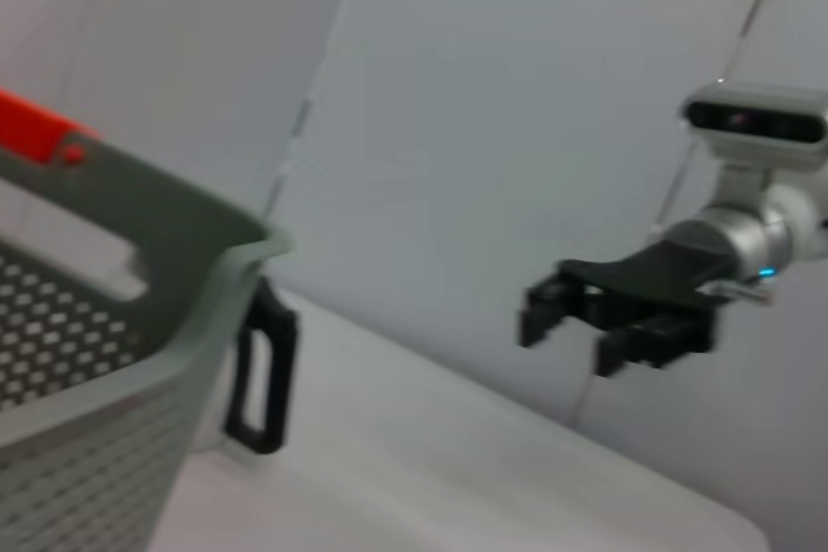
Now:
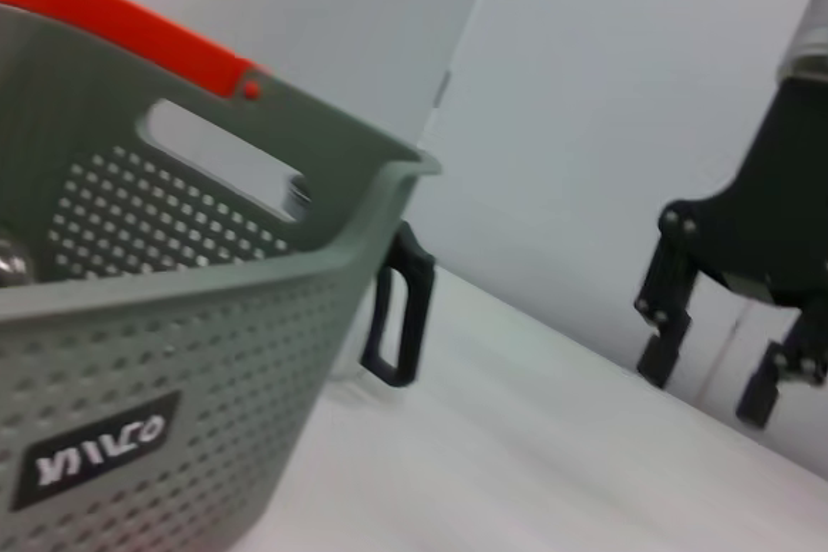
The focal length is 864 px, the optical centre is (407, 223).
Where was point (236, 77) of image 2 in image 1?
[56, 141]
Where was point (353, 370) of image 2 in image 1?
[216, 440]
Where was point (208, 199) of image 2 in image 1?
[32, 278]
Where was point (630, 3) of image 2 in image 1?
[486, 28]
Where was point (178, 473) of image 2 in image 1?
out of view
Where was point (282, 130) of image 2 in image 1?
[113, 199]
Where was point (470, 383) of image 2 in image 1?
[344, 433]
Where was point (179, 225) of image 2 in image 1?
[0, 307]
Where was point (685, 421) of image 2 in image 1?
[561, 445]
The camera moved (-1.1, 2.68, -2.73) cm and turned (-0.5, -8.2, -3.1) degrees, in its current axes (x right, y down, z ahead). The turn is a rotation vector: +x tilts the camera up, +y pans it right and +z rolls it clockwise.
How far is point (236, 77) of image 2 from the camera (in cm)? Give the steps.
In image 1: (56, 141)
Lens distortion: small
Corrected for the turn = (56, 141) rotated by (0.5, 8.2, 3.1) degrees = (198, 122)
Shift in y = 122 - 77 = 45 px
Pixels from centre = 122 - 223 = -101 px
Depth = (focal length * move down - pixels from centre * move ahead) / shift = (864 * 2.68 - (-101) * (-2.73)) / 45 = (2315.52 - 275.73) / 45 = 2039.79 / 45 = 45.3 cm
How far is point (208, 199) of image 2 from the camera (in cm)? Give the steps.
In image 1: (32, 278)
Lens distortion: small
Corrected for the turn = (32, 278) rotated by (0.5, 8.2, 3.1) degrees = (169, 252)
Shift in y = 252 - 199 = 53 px
Pixels from centre = 252 - 223 = 29 px
Depth = (focal length * move down - pixels from centre * move ahead) / shift = (864 * 2.68 - 29 * (-2.73)) / 53 = (2315.52 - (-79.17)) / 53 = 2394.69 / 53 = 45.2 cm
